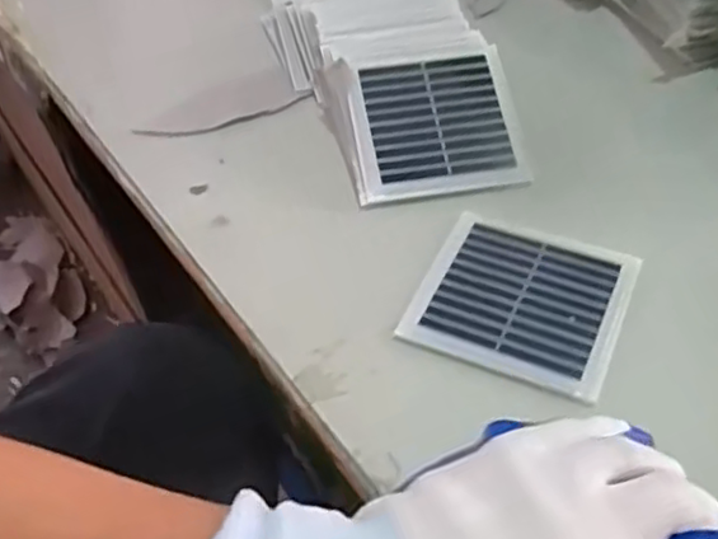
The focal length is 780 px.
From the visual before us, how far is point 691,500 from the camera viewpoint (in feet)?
0.84

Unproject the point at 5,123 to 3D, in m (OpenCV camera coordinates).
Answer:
(-0.544, -0.224, 1.208)

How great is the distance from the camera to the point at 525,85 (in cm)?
55.2

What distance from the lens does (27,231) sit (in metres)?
1.56

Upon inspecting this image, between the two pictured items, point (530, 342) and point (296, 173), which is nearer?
point (530, 342)

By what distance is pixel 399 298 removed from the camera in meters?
0.39

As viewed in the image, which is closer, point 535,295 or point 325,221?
point 535,295

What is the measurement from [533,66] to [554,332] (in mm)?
262

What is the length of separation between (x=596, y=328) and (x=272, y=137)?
22.9 cm

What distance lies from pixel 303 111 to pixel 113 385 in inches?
8.53

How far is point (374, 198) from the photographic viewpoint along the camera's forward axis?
1.427ft

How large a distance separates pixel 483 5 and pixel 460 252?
26.8cm

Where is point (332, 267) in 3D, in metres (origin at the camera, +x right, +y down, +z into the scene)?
(-0.014, -0.001, 0.409)

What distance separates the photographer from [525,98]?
21.47 inches

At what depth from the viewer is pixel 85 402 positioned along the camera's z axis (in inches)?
14.53

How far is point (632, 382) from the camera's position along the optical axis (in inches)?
13.82

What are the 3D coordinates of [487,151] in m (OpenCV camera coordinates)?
(0.073, -0.067, 0.446)

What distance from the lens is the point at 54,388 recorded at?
38.0 centimetres

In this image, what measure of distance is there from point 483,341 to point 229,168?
19.2cm

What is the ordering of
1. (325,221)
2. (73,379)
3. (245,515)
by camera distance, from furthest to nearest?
(325,221) > (73,379) > (245,515)

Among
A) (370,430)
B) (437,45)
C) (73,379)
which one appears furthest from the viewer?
(437,45)

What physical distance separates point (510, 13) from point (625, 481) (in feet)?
1.39
